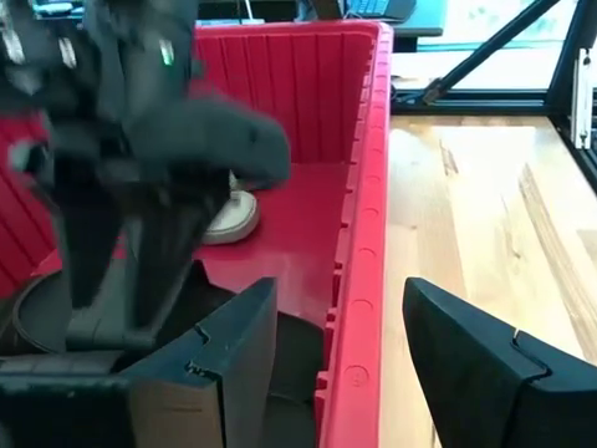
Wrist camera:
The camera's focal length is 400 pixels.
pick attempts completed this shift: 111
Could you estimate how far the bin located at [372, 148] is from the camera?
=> About 28 centimeters
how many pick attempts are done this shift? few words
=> 111 pick attempts
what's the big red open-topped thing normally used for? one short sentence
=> It's used for holding or carrying loose items.
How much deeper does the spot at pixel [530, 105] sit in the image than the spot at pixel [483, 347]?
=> About 66 centimeters
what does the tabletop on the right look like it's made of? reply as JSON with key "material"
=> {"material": "wood"}
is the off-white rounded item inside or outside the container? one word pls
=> inside
